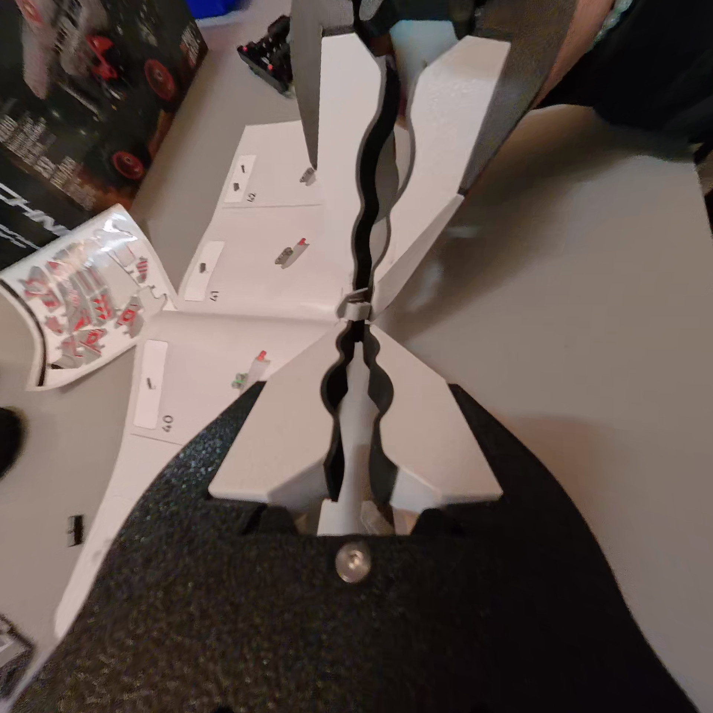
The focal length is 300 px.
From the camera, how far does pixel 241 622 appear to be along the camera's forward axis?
0.043 metres

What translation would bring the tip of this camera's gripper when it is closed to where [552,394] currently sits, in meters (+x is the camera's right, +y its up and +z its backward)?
(0.104, -0.035, -0.006)

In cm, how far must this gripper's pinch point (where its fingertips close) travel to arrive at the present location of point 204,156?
25.0

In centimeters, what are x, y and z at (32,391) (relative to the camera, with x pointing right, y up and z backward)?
(-23.2, -2.5, -21.4)

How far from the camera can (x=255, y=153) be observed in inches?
10.32

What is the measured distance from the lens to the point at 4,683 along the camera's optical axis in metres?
0.149

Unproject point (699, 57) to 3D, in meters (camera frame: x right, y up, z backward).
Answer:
(0.170, 0.148, -0.148)

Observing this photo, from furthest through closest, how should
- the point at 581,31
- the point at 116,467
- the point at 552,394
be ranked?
the point at 116,467, the point at 552,394, the point at 581,31

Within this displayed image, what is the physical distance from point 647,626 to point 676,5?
271mm

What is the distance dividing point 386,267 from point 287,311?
93 mm

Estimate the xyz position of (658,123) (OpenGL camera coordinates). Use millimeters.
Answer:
(182, 140, -180)

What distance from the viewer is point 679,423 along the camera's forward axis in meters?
0.146

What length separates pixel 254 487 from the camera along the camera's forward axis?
0.065 m

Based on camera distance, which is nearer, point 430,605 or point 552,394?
point 430,605

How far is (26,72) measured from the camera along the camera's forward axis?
0.191m

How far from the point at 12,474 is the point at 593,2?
0.382 metres

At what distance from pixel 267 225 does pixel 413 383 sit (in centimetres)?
19.3

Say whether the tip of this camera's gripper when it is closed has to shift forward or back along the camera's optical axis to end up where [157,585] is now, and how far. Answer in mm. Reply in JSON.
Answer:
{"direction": "back", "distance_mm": 103}

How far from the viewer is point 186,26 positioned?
0.995 ft

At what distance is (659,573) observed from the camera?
0.421ft

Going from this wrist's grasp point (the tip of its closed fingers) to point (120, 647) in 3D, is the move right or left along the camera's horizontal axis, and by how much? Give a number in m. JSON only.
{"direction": "left", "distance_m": 0.032}

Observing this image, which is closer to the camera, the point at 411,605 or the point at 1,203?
the point at 411,605

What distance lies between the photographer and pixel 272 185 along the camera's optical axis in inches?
9.65

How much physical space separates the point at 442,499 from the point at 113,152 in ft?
1.145

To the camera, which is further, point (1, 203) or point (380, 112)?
point (1, 203)

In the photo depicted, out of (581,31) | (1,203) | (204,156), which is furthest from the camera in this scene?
(204,156)

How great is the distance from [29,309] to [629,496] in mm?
406
